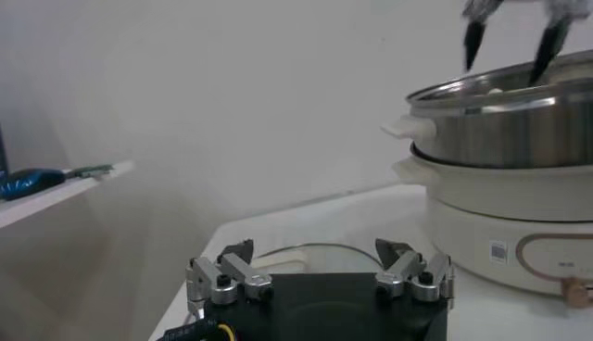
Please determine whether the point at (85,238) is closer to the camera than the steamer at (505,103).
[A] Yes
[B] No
B
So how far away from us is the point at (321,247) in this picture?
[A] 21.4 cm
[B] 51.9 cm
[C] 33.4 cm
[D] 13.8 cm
B
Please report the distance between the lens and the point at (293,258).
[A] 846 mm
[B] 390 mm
B
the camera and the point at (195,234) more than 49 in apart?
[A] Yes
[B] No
B
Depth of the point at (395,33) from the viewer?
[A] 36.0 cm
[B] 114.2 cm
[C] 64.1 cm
C
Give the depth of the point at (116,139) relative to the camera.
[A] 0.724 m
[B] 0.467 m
A
